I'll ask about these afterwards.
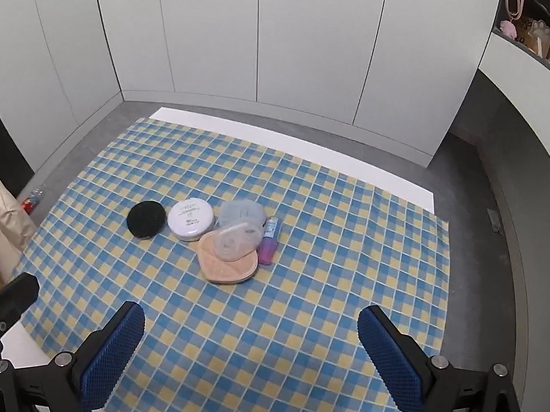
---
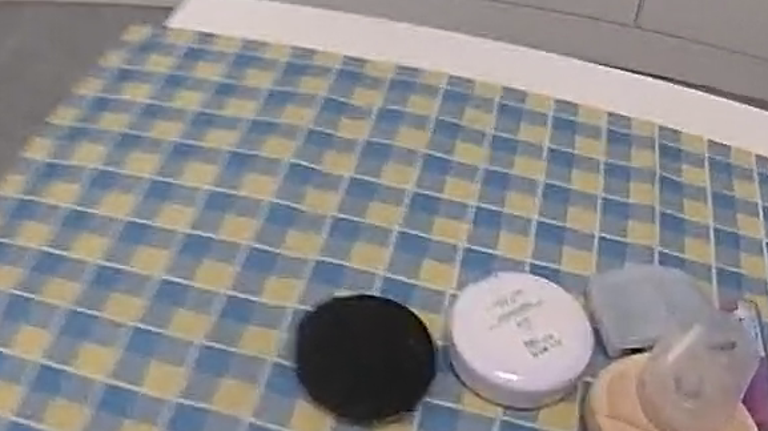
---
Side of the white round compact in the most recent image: right.
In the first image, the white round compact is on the left.
